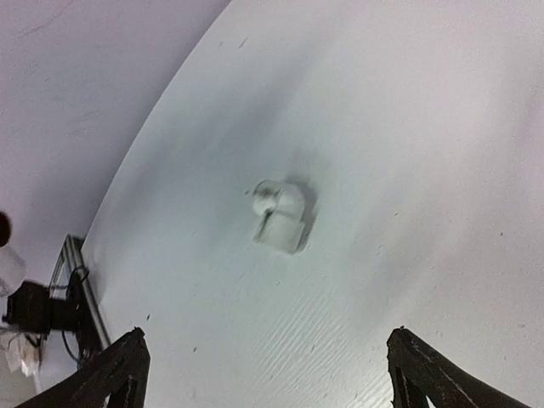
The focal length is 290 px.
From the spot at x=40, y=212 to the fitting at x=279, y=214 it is 54.5 centimeters.
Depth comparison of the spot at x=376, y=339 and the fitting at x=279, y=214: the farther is the fitting at x=279, y=214.
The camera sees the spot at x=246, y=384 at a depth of 24.3 centimeters.
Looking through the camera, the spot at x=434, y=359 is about 6.7 centimeters away.
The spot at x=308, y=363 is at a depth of 21.8 centimeters.
